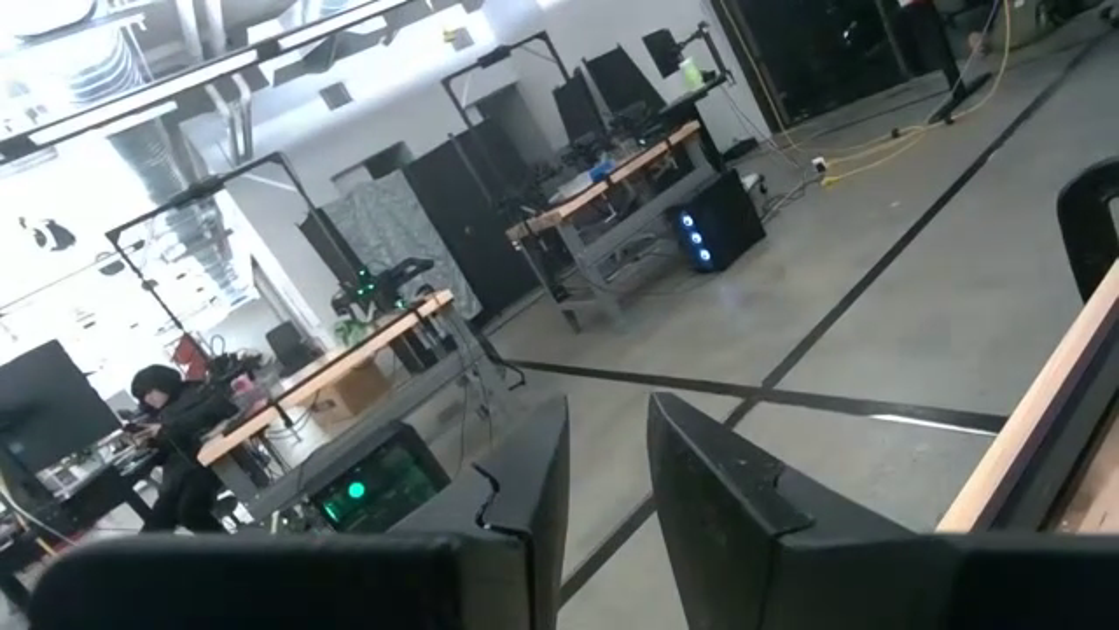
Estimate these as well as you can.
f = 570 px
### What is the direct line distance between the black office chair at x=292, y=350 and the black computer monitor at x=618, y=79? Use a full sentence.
The segment joining the black office chair at x=292, y=350 and the black computer monitor at x=618, y=79 has a length of 287.0 centimeters.

